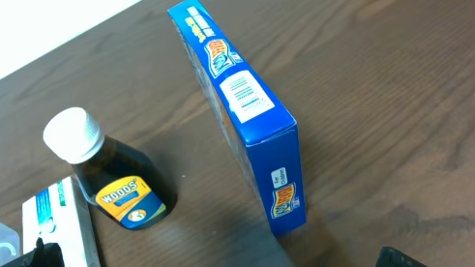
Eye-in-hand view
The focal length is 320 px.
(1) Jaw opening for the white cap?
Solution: roughly 1.3 inches
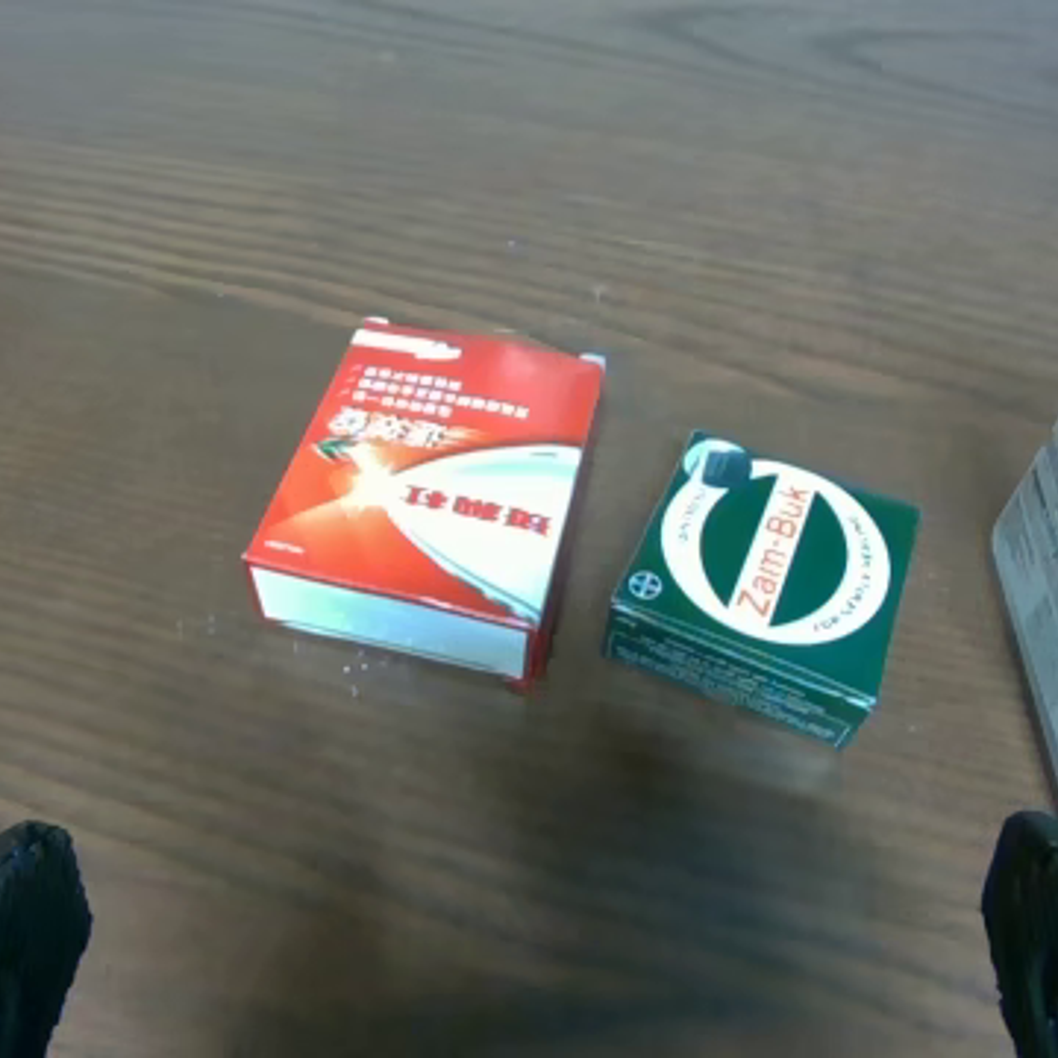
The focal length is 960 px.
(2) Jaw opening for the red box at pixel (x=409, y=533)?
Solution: roughly 2.7 inches
